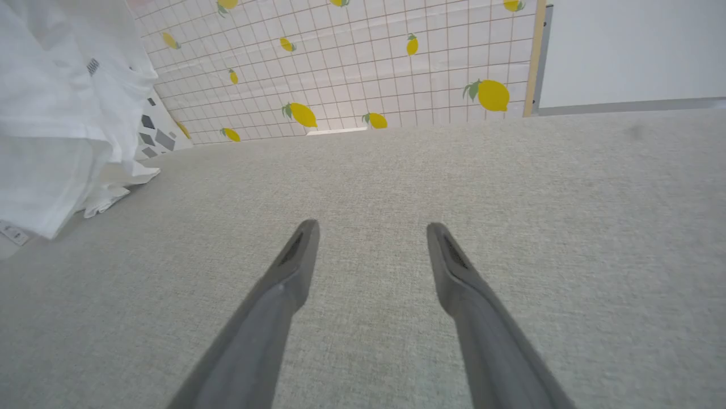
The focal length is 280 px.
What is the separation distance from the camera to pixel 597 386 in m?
0.108

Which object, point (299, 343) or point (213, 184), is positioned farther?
point (213, 184)

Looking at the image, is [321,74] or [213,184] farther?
[321,74]

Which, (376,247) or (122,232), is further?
(122,232)

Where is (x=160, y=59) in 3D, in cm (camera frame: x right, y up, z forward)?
(-69.8, 49.5, 93.9)

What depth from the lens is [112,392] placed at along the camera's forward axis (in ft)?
0.498

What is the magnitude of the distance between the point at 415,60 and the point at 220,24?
585 mm

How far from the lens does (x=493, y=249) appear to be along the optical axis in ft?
0.554

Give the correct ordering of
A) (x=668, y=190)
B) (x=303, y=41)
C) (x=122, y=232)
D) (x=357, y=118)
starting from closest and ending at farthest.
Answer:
(x=668, y=190)
(x=122, y=232)
(x=303, y=41)
(x=357, y=118)

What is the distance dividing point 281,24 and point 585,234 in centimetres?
87.1

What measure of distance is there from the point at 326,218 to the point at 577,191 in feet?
0.600

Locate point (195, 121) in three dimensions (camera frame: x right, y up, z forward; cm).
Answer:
(-65.8, 32.1, 108.5)

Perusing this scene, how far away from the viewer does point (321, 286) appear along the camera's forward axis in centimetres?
17.4

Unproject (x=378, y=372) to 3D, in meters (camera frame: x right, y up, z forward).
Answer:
(0.007, -0.079, 0.130)

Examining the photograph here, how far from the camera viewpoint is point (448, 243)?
94mm

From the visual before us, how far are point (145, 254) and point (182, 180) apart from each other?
0.137 meters

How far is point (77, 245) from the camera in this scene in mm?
286

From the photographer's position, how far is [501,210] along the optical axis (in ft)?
0.636

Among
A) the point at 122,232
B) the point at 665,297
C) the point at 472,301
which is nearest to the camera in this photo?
the point at 472,301

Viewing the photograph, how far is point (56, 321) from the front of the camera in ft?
0.670

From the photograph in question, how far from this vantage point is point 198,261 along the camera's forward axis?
218 mm

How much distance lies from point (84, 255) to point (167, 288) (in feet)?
0.475

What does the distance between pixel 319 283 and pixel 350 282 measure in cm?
2.1
